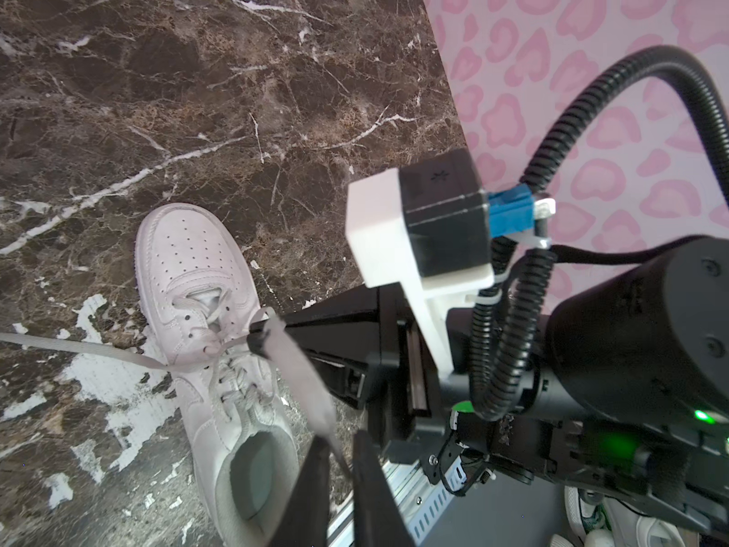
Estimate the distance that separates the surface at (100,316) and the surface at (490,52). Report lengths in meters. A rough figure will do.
Approximately 0.70 meters
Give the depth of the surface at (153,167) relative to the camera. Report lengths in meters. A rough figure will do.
Approximately 0.28 meters
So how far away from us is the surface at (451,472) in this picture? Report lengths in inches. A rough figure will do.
Approximately 19 inches
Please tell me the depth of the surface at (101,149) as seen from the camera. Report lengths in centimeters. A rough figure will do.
Approximately 26 centimeters
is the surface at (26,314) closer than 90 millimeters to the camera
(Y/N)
N
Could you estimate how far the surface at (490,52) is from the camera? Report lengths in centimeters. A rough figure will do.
Approximately 58 centimeters
